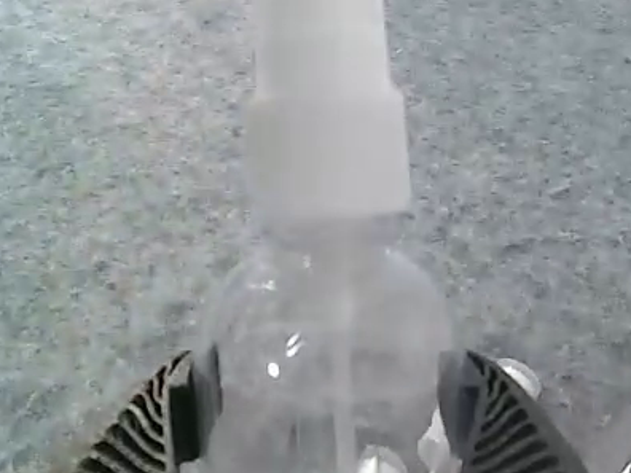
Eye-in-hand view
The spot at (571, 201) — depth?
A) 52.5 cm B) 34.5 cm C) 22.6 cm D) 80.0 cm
B
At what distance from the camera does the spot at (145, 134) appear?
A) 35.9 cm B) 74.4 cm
A
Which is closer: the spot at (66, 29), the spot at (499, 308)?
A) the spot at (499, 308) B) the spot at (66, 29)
A
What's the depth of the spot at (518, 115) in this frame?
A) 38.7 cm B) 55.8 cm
A
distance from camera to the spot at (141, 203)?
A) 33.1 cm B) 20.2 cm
A
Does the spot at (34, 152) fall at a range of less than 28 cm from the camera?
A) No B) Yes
A
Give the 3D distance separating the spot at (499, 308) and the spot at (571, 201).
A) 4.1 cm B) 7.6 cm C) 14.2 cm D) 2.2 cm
B
